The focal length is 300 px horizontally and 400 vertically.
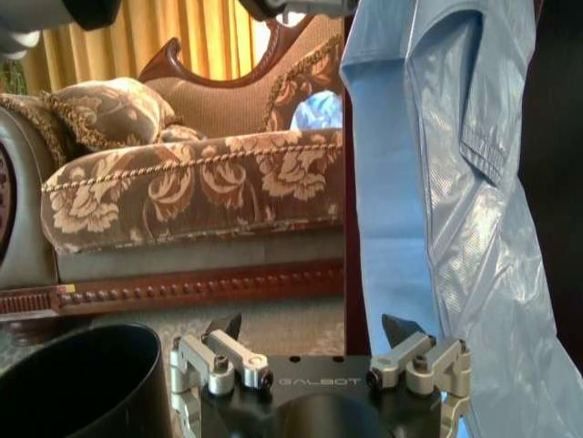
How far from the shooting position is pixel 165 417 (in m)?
0.420

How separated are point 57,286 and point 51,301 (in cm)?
4.2

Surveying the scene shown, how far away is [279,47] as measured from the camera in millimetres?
1761

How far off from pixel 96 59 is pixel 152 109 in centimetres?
147.1

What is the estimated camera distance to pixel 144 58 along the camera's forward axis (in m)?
2.292

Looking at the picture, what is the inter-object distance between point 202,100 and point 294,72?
0.566m

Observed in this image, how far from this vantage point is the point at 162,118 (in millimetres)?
1441

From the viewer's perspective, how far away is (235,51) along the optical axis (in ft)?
7.474

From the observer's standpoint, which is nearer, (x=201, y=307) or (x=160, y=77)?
(x=201, y=307)

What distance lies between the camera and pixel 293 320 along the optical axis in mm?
1002

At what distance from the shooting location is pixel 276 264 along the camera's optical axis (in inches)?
38.59

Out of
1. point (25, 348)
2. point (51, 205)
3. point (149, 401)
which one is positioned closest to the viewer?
point (149, 401)

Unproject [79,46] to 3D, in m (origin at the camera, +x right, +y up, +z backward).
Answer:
(-1.628, 1.005, -2.218)

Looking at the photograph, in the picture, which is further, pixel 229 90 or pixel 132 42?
pixel 132 42

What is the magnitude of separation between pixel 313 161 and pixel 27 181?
861 millimetres

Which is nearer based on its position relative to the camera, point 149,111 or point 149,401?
point 149,401

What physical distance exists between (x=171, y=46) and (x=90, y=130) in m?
0.967

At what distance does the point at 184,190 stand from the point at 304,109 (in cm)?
60.9

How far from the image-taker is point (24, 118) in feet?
2.889

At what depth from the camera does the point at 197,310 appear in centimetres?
103.5

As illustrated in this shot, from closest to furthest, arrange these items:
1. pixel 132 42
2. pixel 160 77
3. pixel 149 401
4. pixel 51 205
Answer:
1. pixel 149 401
2. pixel 51 205
3. pixel 160 77
4. pixel 132 42

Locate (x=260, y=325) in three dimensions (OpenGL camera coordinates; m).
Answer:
(-0.113, -0.254, -0.995)

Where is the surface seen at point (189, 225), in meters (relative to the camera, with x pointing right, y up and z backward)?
(-0.306, -0.003, -0.864)
